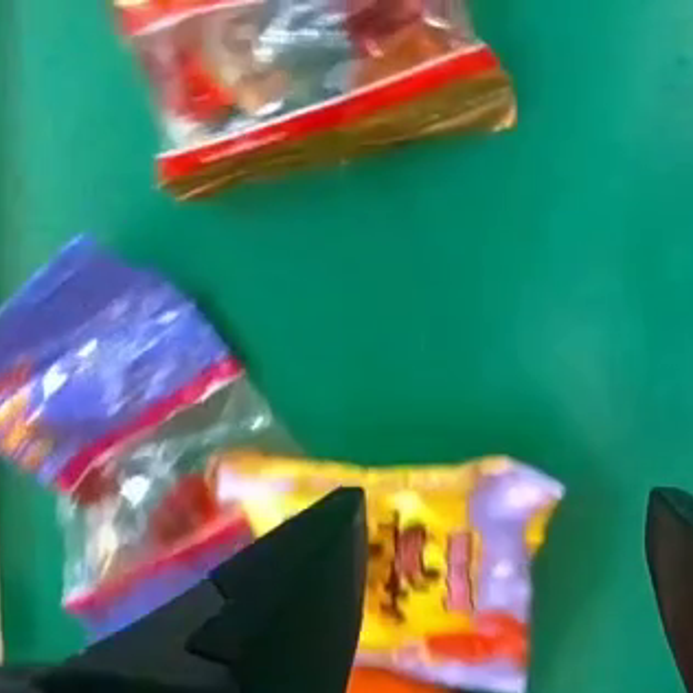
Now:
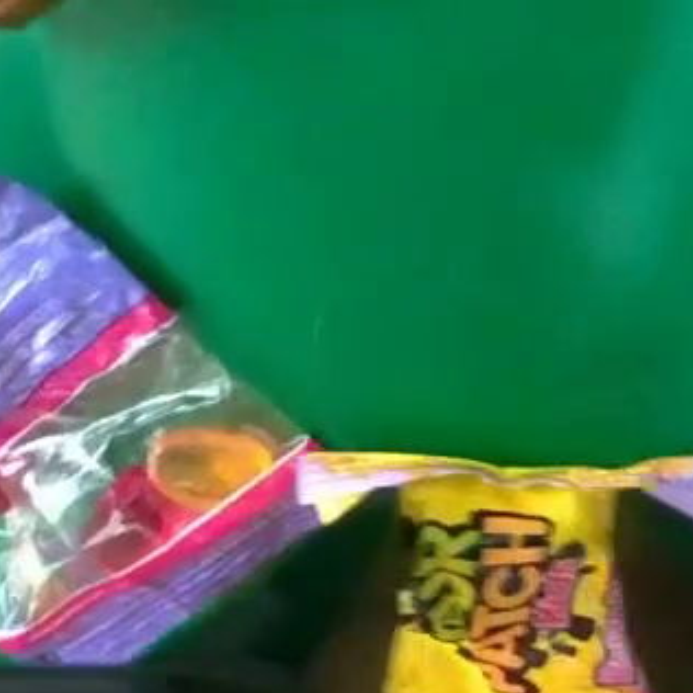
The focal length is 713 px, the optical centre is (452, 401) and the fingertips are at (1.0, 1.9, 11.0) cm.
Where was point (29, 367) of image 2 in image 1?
[142, 398]
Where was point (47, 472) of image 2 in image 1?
[134, 473]
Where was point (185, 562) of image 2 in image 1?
[216, 547]
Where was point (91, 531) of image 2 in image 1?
[155, 520]
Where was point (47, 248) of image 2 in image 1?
[175, 321]
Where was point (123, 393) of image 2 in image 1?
[198, 421]
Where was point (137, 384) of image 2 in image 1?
[208, 416]
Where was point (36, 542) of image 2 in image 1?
[114, 525]
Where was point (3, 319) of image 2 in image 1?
[135, 364]
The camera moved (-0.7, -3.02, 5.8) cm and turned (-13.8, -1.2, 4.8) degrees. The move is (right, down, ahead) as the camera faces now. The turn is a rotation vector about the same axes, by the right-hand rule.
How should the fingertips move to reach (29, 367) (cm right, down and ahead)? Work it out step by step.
Match in image 1: (142, 398)
Lens distortion: small
With the camera's turn undone = (142, 398) rotated by (13.8, 1.2, -4.8) degrees = (145, 250)
Disparity in y = 250 − 367 = -117 px
Pixels from centre = 250 − 401 = -151 px
Depth = (focal length × move down − pixels from centre × move ahead) / disparity = (713 × (-3.02) − (-151) × 5.8) / (-117) = (-2153.26 − (-875.8)) / (-117) = -1277.46 / (-117) = 10.9 cm
Right of the camera = (x − centre x) × depth / focal length = (29 − 452) × 10.9 / 713 = -6.5 cm
Down from the camera = (y − centre y) × depth / focal length = (367 − 401) × 10.9 / 713 = -0.5 cm
Offset = (right, down, depth) − fingertips = (-6.5, -0.5, 10.9) − (1.0, 1.9, 11.0) = (-7.5, -2.4, -0.1) cm
If I closed now, would that point be between the fingertips? no
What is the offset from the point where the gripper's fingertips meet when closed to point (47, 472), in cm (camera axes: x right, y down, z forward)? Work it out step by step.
Match in image 1: (134, 473)
Lens distortion: small
With the camera's turn undone = (134, 473) rotated by (13.8, 1.2, -4.8) degrees = (152, 326)
Disparity in y = 326 − 472 = -146 px
Pixels from centre = 326 − 401 = -75 px
Depth = (focal length × move down − pixels from centre × move ahead) / disparity = (713 × (-3.02) − (-75) × 5.8) / (-146) = (-2153.26 − (-435)) / (-146) = -1718.26 / (-146) = 11.8 cm
Right of the camera = (x − centre x) × depth / focal length = (47 − 452) × 11.8 / 713 = -6.7 cm
Down from the camera = (y − centre y) × depth / focal length = (472 − 401) × 11.8 / 713 = 1.2 cm
Offset = (right, down, depth) − fingertips = (-6.7, 1.2, 11.8) − (1.0, 1.9, 11.0) = (-7.7, -0.7, 0.8) cm
If I closed now, would that point be between the fingertips? no
